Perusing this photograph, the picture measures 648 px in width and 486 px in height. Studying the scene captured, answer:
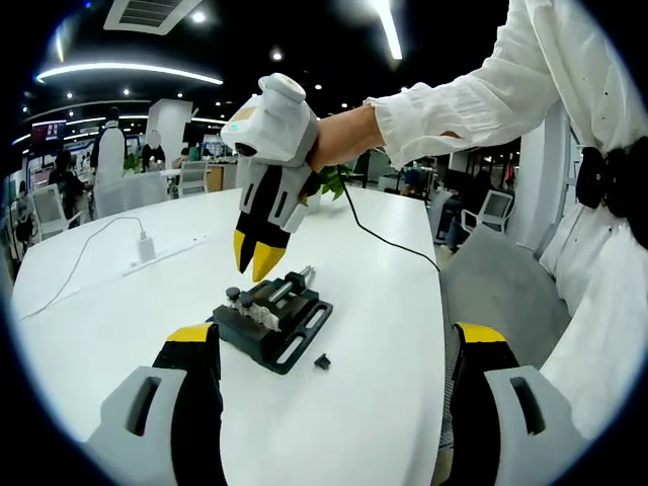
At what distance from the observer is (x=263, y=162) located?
0.211 meters

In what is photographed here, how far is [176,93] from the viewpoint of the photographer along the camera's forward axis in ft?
11.378

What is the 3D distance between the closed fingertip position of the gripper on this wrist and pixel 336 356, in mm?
154

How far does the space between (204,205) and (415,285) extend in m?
0.906

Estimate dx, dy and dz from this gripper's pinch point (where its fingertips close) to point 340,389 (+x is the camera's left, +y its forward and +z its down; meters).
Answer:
(-0.006, 0.075, 0.110)

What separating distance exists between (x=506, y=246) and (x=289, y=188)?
0.387 m

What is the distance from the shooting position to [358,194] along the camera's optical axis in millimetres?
1486

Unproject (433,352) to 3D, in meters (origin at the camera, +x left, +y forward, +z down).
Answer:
(-0.145, 0.247, 0.167)

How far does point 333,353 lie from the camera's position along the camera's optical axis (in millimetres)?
242

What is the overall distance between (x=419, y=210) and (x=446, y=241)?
1.682 metres

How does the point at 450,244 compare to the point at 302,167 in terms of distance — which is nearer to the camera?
the point at 302,167

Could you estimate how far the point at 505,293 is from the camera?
24.6 centimetres

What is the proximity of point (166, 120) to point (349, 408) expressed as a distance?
645.7 centimetres

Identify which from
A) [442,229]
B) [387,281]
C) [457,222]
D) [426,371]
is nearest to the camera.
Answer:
[426,371]

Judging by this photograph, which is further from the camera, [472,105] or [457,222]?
[457,222]

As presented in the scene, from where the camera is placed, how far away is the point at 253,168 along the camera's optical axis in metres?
0.221

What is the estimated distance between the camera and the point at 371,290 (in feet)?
1.302

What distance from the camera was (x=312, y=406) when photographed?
16.6 centimetres

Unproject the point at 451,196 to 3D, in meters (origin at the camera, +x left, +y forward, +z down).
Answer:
(-1.596, 2.518, -0.522)

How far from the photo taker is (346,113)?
0.661 ft

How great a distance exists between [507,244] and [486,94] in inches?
11.20

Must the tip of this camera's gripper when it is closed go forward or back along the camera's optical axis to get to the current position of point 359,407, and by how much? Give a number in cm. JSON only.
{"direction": "forward", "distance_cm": 5.3}

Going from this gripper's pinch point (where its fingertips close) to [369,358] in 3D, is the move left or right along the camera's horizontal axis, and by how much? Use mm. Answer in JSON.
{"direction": "right", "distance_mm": 44}

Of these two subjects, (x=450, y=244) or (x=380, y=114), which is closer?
(x=380, y=114)

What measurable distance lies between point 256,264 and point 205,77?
4.727 metres

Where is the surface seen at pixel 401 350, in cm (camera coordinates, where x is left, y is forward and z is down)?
(-9.6, 25.3, 15.8)

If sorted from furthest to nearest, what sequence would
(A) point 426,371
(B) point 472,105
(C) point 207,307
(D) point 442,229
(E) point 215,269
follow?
1. (D) point 442,229
2. (E) point 215,269
3. (C) point 207,307
4. (A) point 426,371
5. (B) point 472,105
